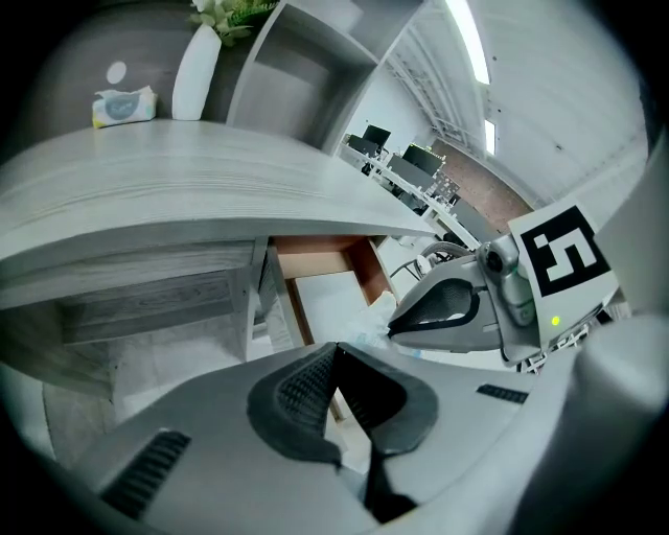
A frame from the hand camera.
> How big is the depth gap between the spot at (434, 295) and the spot at (208, 185)? I need it in metres. Leave out the unit.
0.074
> Estimate the camera's range to the spot at (424, 255). I need it in metres. Leave out the unit.
1.075
> In this picture, how far from the camera is the spot at (414, 239)? I need it in metres. Leave out the unit.
2.590
> how far away is the spot at (192, 294) from the camera in this shot
I need it in metres. Leave out the unit.
0.383
